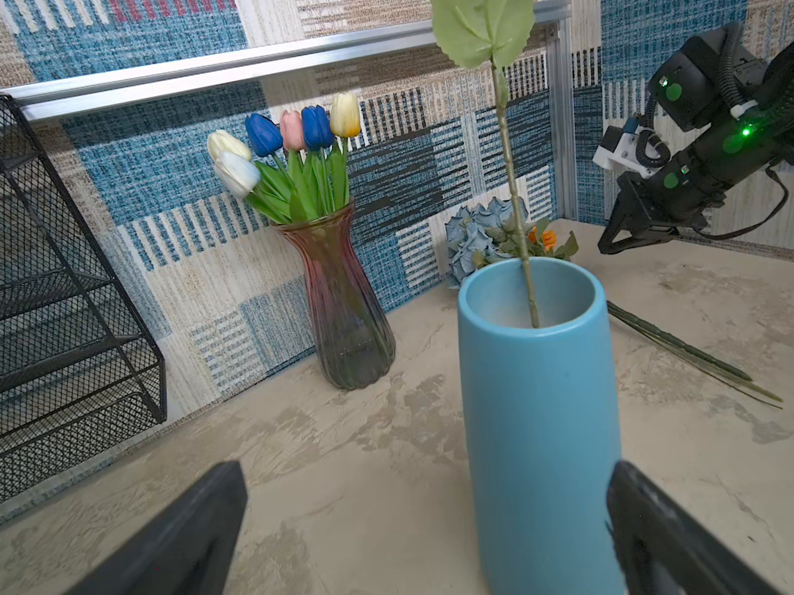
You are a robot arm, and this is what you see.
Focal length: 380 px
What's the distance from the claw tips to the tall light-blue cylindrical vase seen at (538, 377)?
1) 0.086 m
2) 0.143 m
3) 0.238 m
1) 0.086 m
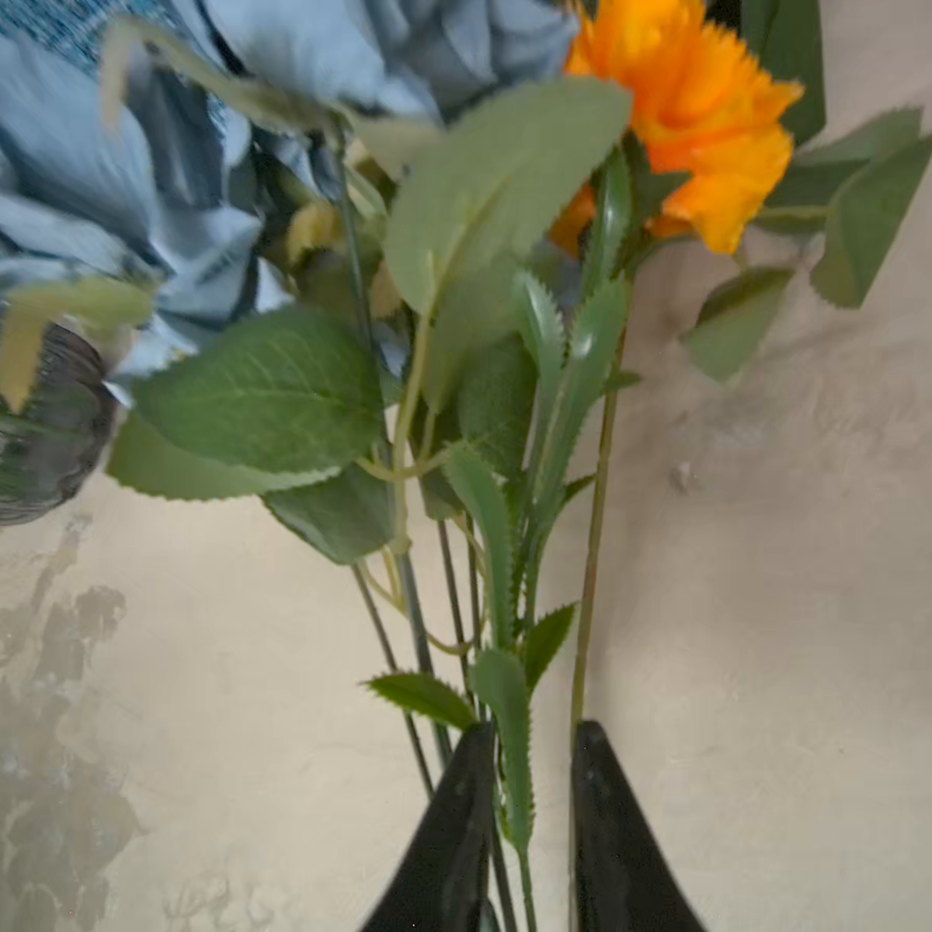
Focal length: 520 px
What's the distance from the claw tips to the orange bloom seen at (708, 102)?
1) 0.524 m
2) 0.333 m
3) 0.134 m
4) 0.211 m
3) 0.134 m
